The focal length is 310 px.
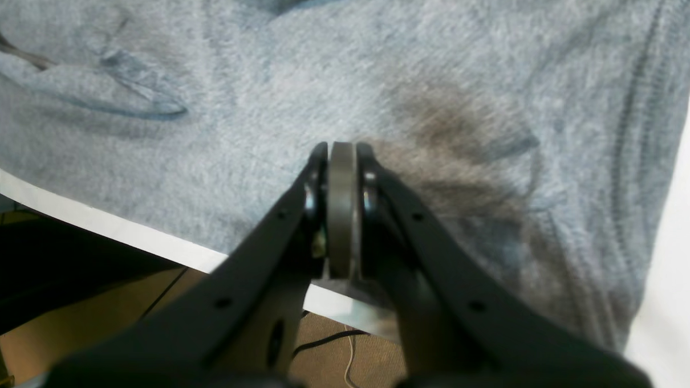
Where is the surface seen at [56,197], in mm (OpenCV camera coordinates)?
(-233, 3, 253)

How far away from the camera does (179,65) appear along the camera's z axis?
7.03 inches

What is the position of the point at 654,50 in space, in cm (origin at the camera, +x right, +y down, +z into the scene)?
(10.1, -4.7, 9.9)

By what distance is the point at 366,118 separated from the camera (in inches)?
5.53

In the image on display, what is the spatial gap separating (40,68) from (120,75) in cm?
9.9

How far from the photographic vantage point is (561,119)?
0.112 meters

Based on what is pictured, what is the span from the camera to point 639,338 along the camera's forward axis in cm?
11.5

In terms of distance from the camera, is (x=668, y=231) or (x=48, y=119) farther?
(x=48, y=119)

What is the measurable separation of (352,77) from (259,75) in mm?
51

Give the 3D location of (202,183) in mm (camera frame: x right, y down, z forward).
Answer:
(-83, -6, 183)

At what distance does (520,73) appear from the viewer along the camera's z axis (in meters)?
0.115

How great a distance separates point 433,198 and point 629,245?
0.071 meters

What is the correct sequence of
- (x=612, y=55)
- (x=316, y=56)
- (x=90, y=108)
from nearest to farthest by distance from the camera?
(x=612, y=55)
(x=316, y=56)
(x=90, y=108)

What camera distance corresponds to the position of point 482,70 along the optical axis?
0.392 feet

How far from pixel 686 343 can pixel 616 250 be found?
0.043 m

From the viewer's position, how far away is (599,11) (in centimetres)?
10.3

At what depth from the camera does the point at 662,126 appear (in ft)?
0.332

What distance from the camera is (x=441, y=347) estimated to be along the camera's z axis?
6.2 centimetres

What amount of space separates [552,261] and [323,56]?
0.426 ft

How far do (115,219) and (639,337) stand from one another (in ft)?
0.981

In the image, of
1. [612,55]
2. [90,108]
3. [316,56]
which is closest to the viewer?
[612,55]

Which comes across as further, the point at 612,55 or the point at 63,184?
the point at 63,184

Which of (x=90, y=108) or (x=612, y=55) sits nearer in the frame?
(x=612, y=55)
